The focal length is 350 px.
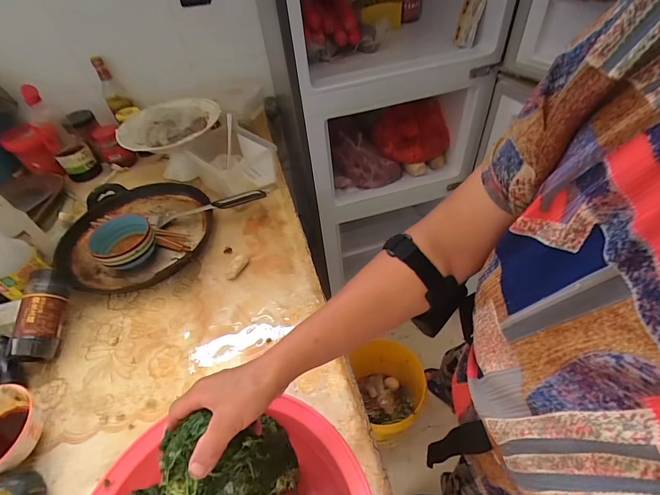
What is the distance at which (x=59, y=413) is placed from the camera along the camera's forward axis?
1.870ft

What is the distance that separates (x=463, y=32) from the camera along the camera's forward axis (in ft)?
2.71

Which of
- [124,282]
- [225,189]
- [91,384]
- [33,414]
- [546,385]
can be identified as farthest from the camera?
[225,189]

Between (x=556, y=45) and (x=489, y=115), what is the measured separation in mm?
218

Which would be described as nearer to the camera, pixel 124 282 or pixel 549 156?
pixel 549 156

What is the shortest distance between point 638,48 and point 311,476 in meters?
0.53

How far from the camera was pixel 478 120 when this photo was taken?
3.000ft

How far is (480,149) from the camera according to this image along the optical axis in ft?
3.19

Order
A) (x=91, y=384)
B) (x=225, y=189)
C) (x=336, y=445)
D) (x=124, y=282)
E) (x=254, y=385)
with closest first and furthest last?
1. (x=254, y=385)
2. (x=336, y=445)
3. (x=91, y=384)
4. (x=124, y=282)
5. (x=225, y=189)

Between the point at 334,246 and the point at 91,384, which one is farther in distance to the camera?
the point at 334,246

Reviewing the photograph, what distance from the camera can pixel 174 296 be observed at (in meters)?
0.72

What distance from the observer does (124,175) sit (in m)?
1.13

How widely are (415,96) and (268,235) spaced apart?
49.8cm

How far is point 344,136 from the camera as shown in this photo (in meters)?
1.04

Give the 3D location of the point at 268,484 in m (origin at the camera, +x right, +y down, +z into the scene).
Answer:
(-0.066, 0.255, 0.373)

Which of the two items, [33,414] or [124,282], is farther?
[124,282]

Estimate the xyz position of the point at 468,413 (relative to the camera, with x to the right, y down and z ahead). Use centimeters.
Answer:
(16.6, 19.9, 41.5)

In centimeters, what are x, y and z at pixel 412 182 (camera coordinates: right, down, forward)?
(25.7, -20.3, 107.6)

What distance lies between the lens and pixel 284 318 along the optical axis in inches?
25.47

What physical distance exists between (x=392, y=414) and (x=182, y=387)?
0.83 m

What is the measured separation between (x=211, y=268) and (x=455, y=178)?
75.7 cm

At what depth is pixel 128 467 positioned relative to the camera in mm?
398

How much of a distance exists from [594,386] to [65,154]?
1305mm
